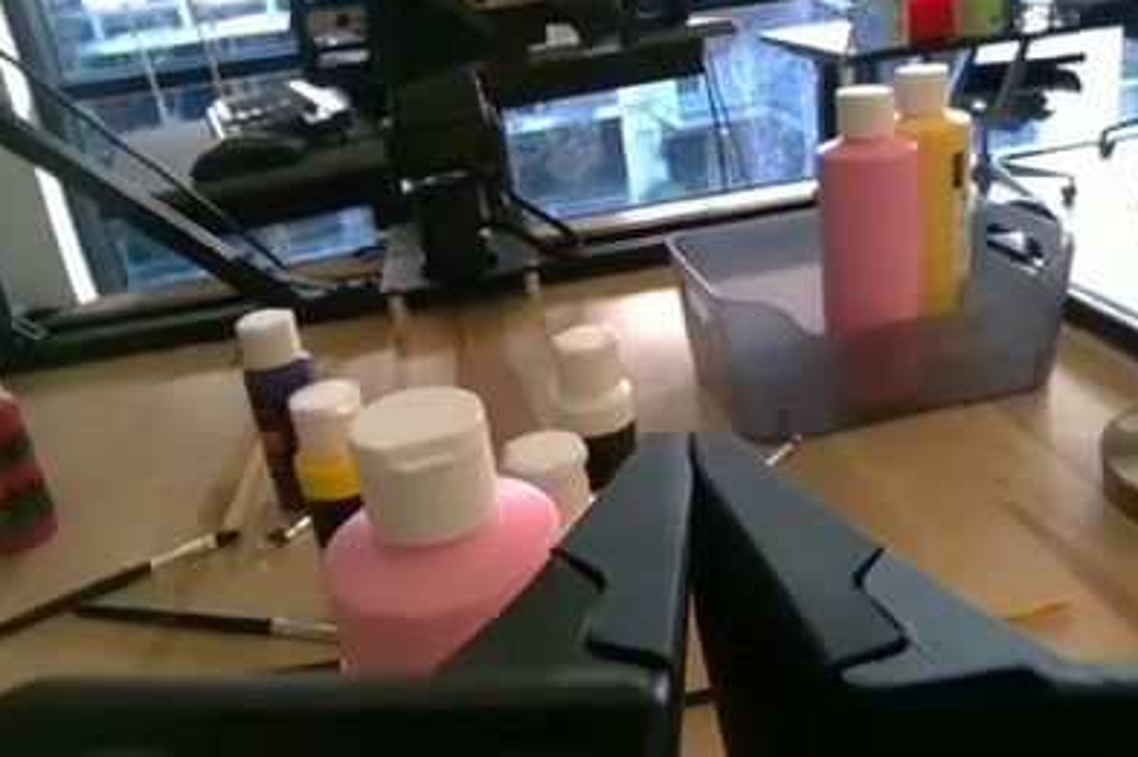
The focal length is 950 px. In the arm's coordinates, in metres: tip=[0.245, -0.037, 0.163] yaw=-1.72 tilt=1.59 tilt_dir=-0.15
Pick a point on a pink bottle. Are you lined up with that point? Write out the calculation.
Pink bottle: pixel (436, 552)
Going straight down, the gripper lands: below the picture
Gap right in the picture ≈ -0.053 m
Gap up in the picture ≈ 0.061 m
Picture right, in the arm's axes = (cos(yaw), sin(yaw)) = (cos(-1.72), sin(-1.72)) = (-0.149, -0.989)
Picture up, in the arm's axes = (-sin(yaw), cos(yaw)) = (0.989, -0.149)
Move = gap right × picture right + gap up × picture up = -0.053 × (-0.149, -0.989) + 0.061 × (0.989, -0.149) = (0.068, 0.043) m
Goal = tip + move = (0.245, -0.037) + (0.068, 0.043) = (0.313, 0.006) m
Distance to move = √(0.068² + 0.043²) = 0.080 m
Lined up (within 0.02 m)? 0.080 ≥ 0.02, so no
